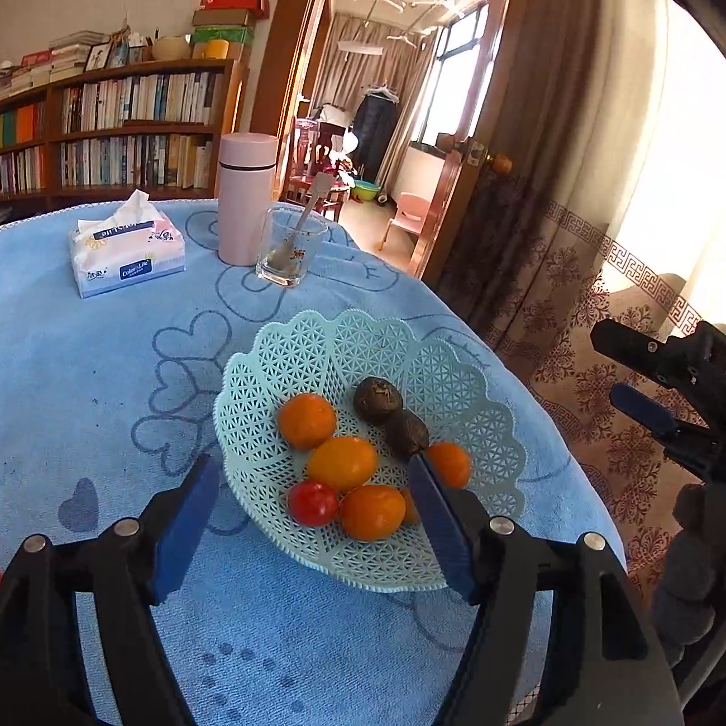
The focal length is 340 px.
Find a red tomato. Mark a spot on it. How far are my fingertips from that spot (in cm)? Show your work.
Where the fingertips would meet: at (313, 457), depth ≈ 13.1 cm
Red tomato: at (312, 502), depth ≈ 18.4 cm
Ahead = object depth − fingertip depth = 18.4 − 13.1 = 5.3 cm
Right of the fingertips ≈ -0.1 cm
Down from the fingertips ≈ 4.1 cm
Total distance = √(ahead² + right² + down²) = √(5.3² + (-0.1)² + 4.1²) = 6.7 cm
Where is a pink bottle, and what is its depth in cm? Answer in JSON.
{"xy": [247, 157], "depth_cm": 30.7}
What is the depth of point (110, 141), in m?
0.978
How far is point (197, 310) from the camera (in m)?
0.319
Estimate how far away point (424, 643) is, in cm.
15.0
